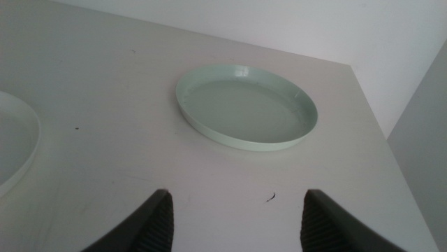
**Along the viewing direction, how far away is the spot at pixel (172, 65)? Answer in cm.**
49.2 cm.

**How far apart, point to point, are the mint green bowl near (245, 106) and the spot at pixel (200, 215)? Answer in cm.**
19.5 cm.

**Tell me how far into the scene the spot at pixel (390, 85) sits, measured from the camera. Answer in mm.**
634 mm.

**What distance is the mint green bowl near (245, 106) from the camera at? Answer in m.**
0.427 m.

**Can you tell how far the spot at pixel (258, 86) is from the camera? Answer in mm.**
478 mm.

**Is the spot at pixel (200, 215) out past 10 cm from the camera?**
Yes.

